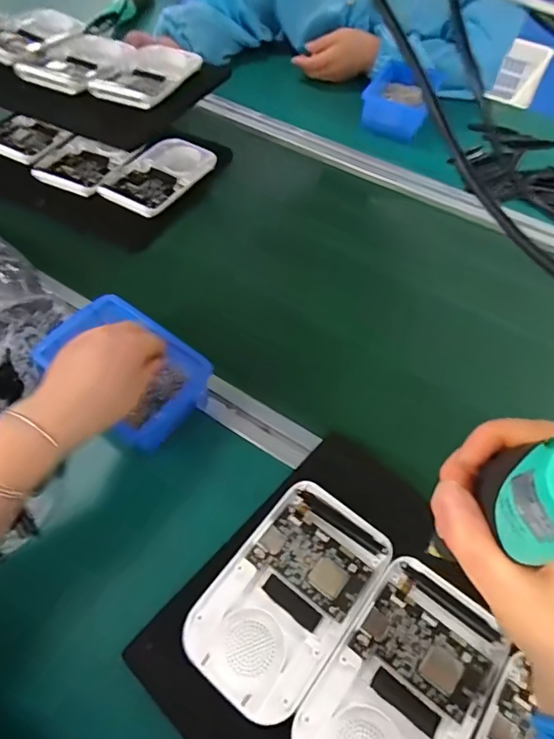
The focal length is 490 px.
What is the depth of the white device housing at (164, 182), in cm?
67.1
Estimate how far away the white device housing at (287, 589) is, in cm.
36.6
